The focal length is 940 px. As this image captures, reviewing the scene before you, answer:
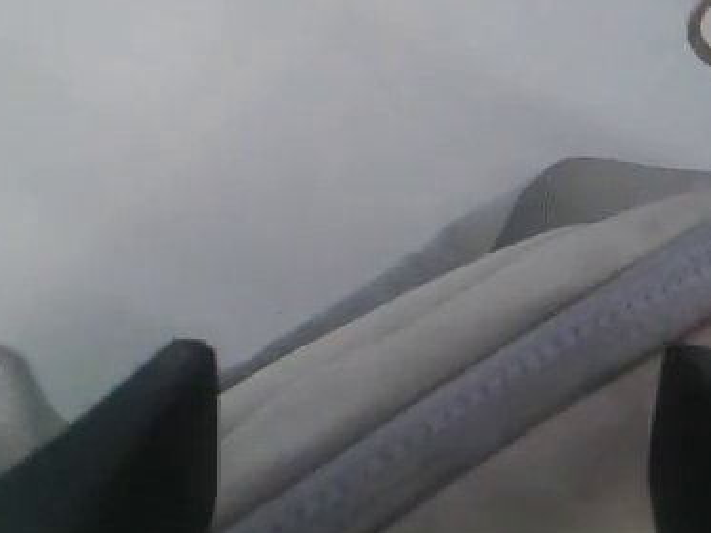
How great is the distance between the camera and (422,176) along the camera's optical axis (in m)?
0.38

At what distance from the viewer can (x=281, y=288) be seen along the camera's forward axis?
13.94 inches

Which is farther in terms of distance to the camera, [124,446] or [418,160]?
[418,160]

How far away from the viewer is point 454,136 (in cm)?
39.0

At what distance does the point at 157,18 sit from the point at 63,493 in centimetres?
34.3

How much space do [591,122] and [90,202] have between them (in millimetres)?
208

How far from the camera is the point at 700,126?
15.78 inches

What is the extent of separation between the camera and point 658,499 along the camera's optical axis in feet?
0.39

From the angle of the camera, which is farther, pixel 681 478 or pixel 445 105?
pixel 445 105

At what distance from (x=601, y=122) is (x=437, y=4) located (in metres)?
0.09

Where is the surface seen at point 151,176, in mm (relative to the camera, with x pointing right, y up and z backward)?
(-78, 35, -369)

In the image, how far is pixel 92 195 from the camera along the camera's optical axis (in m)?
0.36

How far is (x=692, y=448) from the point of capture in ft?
0.35

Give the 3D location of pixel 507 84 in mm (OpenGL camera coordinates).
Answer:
(67, 79, -402)

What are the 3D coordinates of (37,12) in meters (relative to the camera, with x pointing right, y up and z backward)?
(-0.132, 0.106, -0.394)

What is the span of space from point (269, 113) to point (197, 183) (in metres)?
0.04

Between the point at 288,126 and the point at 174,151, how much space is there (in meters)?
0.05

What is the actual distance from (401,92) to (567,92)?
7.4cm

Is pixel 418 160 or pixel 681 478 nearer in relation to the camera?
pixel 681 478

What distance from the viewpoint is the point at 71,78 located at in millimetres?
382

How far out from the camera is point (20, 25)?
39.1 centimetres
